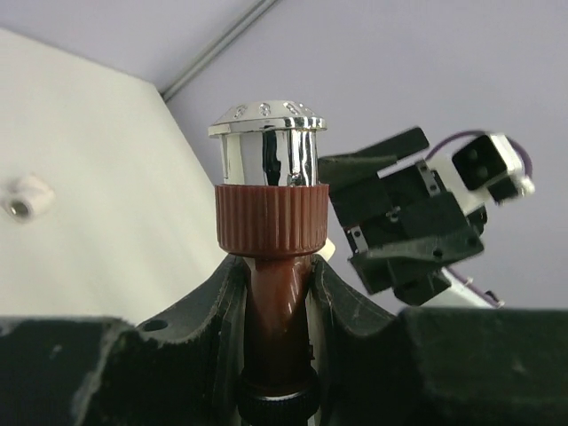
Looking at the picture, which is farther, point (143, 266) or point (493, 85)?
point (493, 85)

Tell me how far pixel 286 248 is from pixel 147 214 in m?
0.585

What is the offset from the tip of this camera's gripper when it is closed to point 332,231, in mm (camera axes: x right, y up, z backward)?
(122, -22, -723)

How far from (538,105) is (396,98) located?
27.8 cm

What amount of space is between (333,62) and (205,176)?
1.380 ft

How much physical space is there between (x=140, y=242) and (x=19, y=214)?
0.603 feet

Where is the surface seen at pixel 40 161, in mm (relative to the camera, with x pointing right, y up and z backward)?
(-355, 78, -500)

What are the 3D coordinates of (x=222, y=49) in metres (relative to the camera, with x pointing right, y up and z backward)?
(-0.166, 0.439, -0.917)

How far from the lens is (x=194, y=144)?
0.980 metres

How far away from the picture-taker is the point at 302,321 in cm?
10.2

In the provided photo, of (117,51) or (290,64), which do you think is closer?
(117,51)

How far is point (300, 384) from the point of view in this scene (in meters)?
0.095

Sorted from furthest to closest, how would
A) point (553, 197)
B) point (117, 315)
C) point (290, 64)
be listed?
point (290, 64) → point (553, 197) → point (117, 315)

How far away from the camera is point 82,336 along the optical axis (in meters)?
0.033

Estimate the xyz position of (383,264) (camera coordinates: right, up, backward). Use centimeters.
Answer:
(7.4, -3.7, -26.2)

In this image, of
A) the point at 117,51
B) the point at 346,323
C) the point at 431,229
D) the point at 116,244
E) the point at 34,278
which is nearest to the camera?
the point at 346,323

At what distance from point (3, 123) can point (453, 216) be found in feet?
1.907

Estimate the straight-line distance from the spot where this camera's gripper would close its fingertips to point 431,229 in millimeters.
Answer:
181

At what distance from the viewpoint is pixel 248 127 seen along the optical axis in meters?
0.104

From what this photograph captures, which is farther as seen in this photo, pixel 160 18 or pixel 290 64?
pixel 290 64

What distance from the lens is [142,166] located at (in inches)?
27.31

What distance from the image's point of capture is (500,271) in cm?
74.5

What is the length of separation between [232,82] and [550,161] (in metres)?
0.758

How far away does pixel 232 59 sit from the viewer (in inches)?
36.29

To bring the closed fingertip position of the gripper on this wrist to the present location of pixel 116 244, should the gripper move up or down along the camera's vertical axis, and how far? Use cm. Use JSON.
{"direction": "down", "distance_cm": 2.7}

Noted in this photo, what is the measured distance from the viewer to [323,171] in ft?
0.902

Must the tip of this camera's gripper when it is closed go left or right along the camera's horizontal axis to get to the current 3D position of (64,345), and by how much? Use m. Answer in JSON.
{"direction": "left", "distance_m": 0.017}
